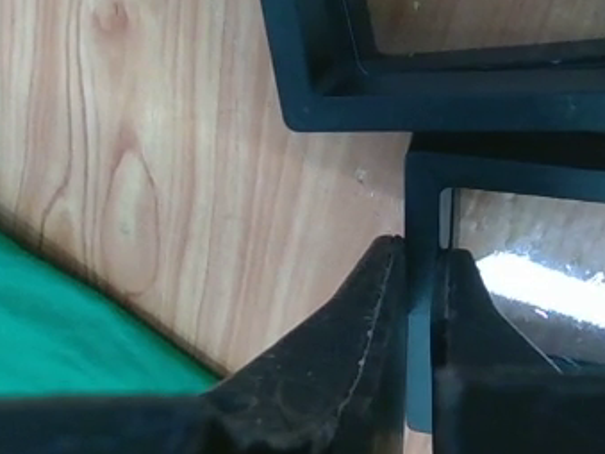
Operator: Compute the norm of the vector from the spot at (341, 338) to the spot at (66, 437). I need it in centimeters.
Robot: Approximately 6 cm
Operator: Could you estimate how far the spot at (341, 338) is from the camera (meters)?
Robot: Approximately 0.10 m
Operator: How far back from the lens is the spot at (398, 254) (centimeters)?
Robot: Approximately 13 cm
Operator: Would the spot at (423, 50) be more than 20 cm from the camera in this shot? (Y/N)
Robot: N
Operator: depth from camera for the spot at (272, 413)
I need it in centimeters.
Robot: Approximately 7 cm
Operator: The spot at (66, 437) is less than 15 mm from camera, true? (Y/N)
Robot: N
